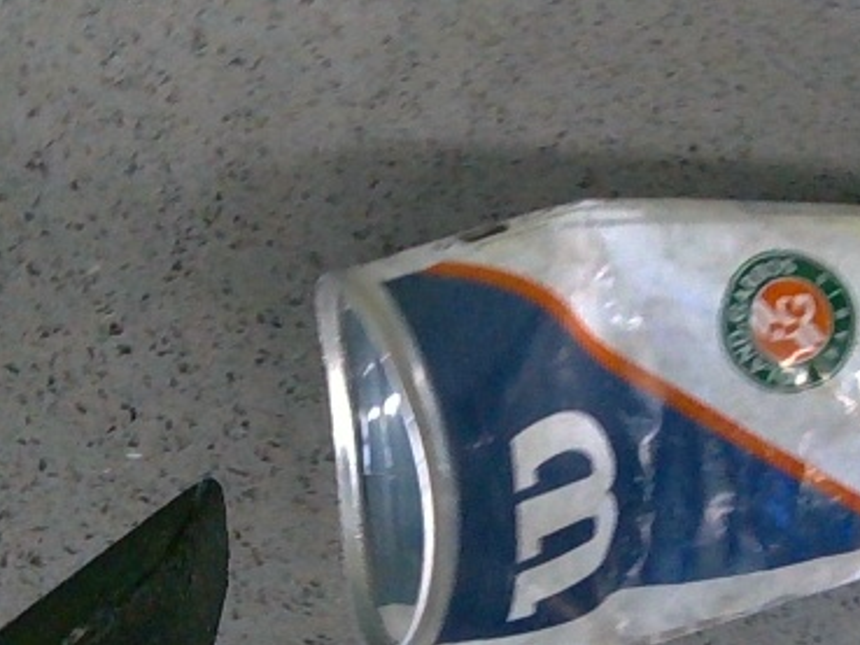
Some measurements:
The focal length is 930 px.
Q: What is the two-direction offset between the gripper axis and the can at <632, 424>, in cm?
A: right by 1.3 cm, then down by 3.3 cm
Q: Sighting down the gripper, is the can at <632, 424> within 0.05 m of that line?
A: yes
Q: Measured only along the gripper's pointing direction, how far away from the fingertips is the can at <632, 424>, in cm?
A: 6.4 cm
